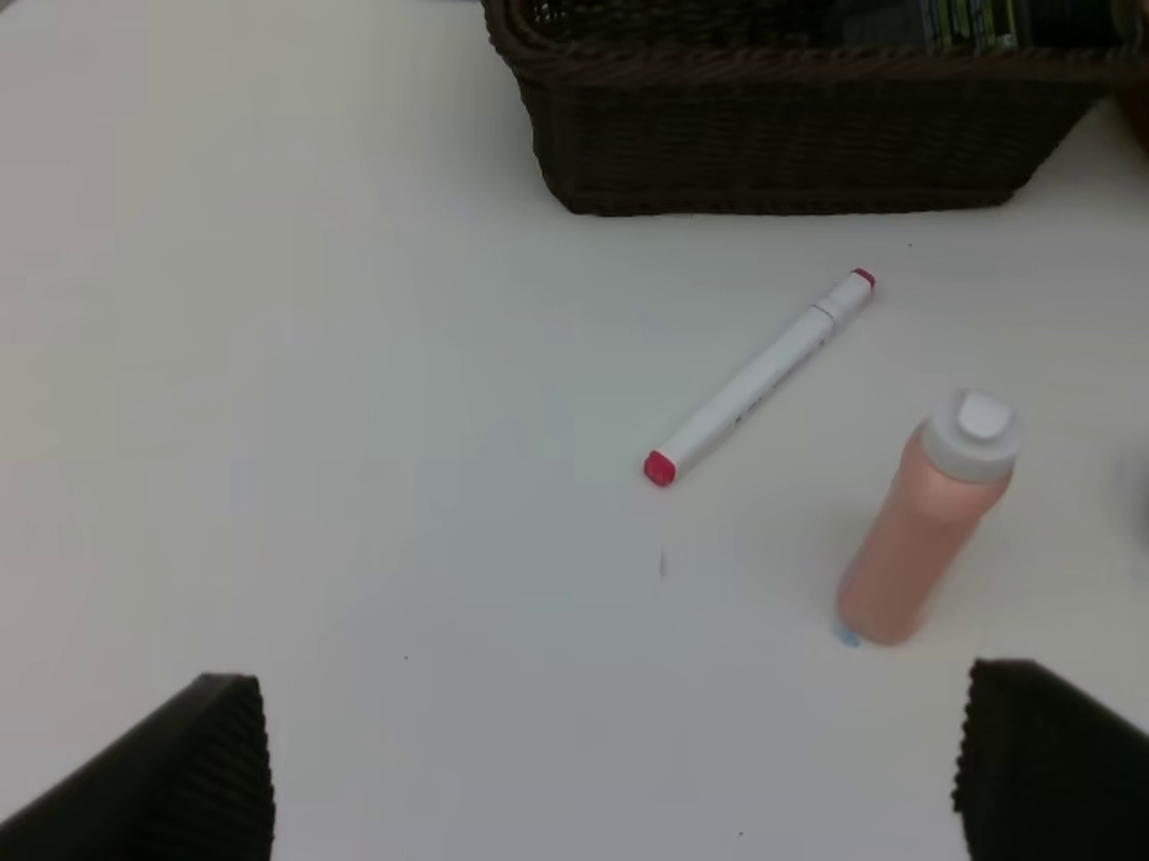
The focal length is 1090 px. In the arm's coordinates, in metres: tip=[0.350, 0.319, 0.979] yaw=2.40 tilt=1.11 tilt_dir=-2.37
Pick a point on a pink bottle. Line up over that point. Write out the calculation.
Pink bottle: pixel (959, 456)
Where the gripper would land: below the picture
Gap right in the picture ≈ 0.129 m
Gap up in the picture ≈ 0.157 m
Picture right, in the arm's axes = (cos(yaw), sin(yaw)) = (cos(2.40), sin(2.40)) = (-0.737, 0.675)
Picture up, in the arm's axes = (-sin(yaw), cos(yaw)) = (-0.675, -0.737)
Move = gap right × picture right + gap up × picture up = 0.129 × (-0.737, 0.675) + 0.157 × (-0.675, -0.737) = (-0.201, -0.029) m
Goal = tip + move = (0.350, 0.319) + (-0.201, -0.029) = (0.149, 0.290) m
Distance to move = √((-0.201)² + (-0.029)²) = 0.203 m
Lined up to begin with (within 0.02 m)? 0.203 ≥ 0.02, so no
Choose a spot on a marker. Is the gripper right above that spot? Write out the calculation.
Marker: pixel (832, 313)
Where the gripper would land: below the picture
Gap right in the picture ≈ 0.137 m
Gap up in the picture ≈ 0.315 m
Picture right, in the arm's axes = (cos(yaw), sin(yaw)) = (cos(2.40), sin(2.40)) = (-0.737, 0.675)
Picture up, in the arm's axes = (-sin(yaw), cos(yaw)) = (-0.675, -0.737)
Move = gap right × picture right + gap up × picture up = 0.137 × (-0.737, 0.675) + 0.315 × (-0.675, -0.737) = (-0.314, -0.140) m
Goal = tip + move = (0.350, 0.319) + (-0.314, -0.140) = (0.036, 0.179) m
Distance to move = √((-0.314)² + (-0.140)²) = 0.344 m
Lined up (within 0.02 m)? 0.344 ≥ 0.02, so no
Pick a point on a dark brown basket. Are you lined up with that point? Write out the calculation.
Dark brown basket: pixel (672, 106)
Where the gripper would land: below the picture
Gap right in the picture ≈ 0.054 m
Gap up in the picture ≈ 0.361 m
Picture right, in the arm's axes = (cos(yaw), sin(yaw)) = (cos(2.40), sin(2.40)) = (-0.737, 0.675)
Picture up, in the arm's axes = (-sin(yaw), cos(yaw)) = (-0.675, -0.737)
Move = gap right × picture right + gap up × picture up = 0.054 × (-0.737, 0.675) + 0.361 × (-0.675, -0.737) = (-0.283, -0.230) m
Goal = tip + move = (0.350, 0.319) + (-0.283, -0.230) = (0.067, 0.089) m
Distance to move = √((-0.283)² + (-0.230)²) = 0.365 m
Lined up (within 0.02 m)? 0.365 ≥ 0.02, so no
